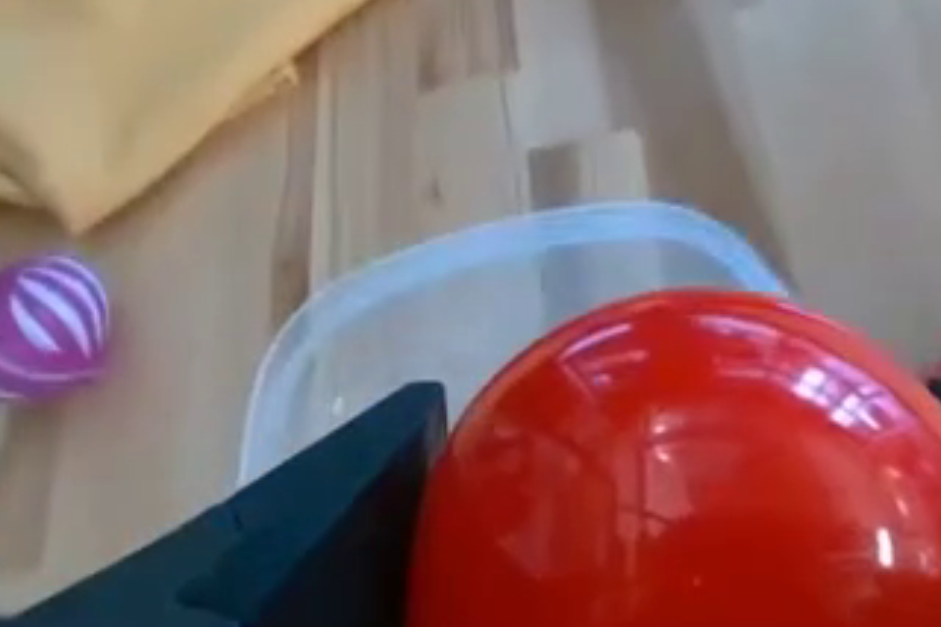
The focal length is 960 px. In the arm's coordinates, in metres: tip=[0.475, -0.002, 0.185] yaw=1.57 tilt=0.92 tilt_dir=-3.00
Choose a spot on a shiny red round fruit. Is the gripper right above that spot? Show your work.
Shiny red round fruit: pixel (718, 537)
Going straight down, the gripper lands at: (694, 424)
Gap right in the image ~ 0.004 m
Gap up in the image ~ -0.021 m
Image right, in the arm's axes = (cos(yaw), sin(yaw)) = (cos(1.57), sin(1.57)) = (0.001, 1.000)
Image up, in the arm's axes = (-sin(yaw), cos(yaw)) = (-1.000, 0.001)
Move = gap right * image right + gap up * image up = 0.004 * (0.001, 1.000) + (-0.021) * (-1.000, 0.001) = (0.021, 0.004) m
New position = tip + move = (0.475, -0.002) + (0.021, 0.004) = (0.496, 0.002) m
Distance to move = sqrt(0.021**2 + 0.004**2) = 0.021 m
Lined up (within 0.02 m)? 0.021 >= 0.02, so no
